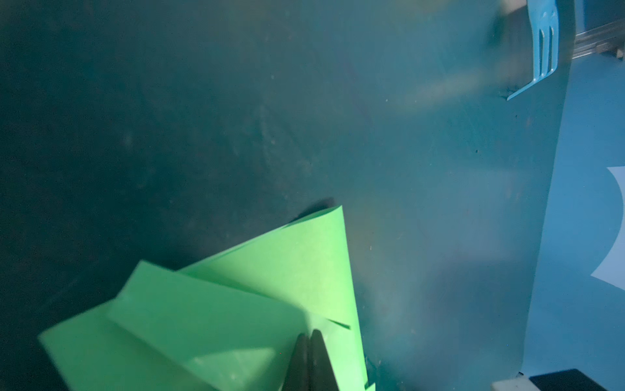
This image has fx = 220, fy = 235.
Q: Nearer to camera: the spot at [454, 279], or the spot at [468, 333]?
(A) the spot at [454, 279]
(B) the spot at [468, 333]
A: (A)
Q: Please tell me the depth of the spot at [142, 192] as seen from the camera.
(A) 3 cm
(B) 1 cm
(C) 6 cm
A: (C)
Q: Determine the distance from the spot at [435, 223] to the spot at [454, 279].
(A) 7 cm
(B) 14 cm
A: (A)
